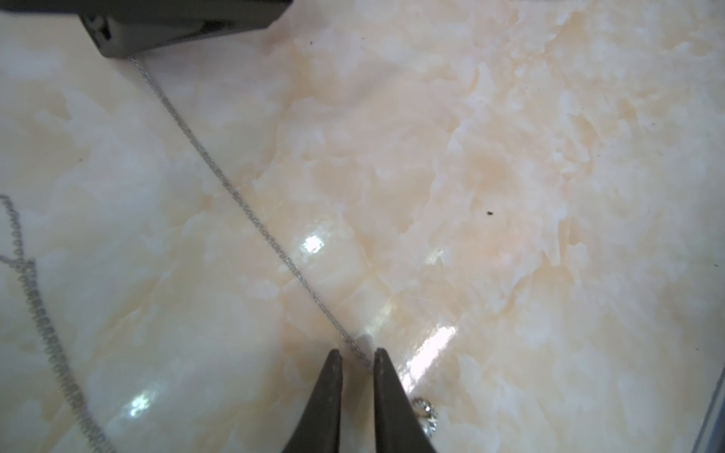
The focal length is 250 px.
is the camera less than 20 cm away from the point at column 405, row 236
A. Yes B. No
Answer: A.
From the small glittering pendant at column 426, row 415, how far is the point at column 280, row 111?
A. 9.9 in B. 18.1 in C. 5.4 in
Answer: C.
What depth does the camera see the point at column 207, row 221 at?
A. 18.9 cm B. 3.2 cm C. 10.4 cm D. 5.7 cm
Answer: C.
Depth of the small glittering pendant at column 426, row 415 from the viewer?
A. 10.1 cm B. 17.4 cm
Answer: A.
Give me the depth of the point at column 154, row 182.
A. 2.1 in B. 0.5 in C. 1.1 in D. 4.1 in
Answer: D.
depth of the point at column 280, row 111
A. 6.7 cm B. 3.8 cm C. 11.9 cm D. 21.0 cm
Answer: C.
